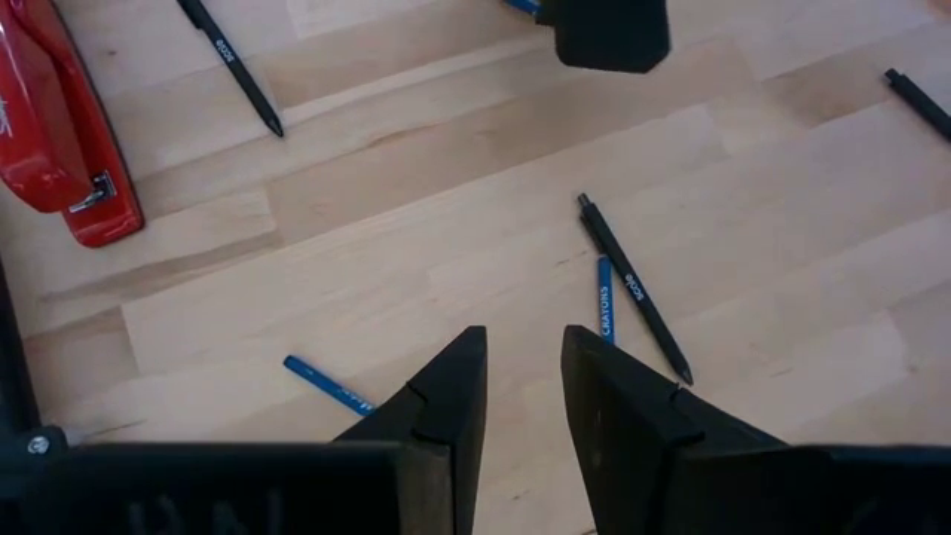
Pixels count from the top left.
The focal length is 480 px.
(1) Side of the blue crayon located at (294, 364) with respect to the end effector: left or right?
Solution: left
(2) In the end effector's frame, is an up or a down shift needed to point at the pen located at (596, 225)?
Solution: down
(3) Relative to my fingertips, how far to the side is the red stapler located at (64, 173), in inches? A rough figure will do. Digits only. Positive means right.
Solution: -9
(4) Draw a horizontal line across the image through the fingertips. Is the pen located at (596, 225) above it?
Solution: yes
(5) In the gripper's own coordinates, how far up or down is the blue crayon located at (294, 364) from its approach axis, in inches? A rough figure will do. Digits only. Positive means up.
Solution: -4
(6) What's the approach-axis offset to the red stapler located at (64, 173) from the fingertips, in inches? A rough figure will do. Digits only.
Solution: 7
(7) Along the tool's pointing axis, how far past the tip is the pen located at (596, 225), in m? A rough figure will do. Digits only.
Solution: 0.22
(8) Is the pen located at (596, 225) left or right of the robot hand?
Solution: right
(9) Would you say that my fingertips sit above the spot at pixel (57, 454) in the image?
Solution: yes
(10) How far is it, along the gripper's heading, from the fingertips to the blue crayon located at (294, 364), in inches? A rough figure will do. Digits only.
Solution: 6
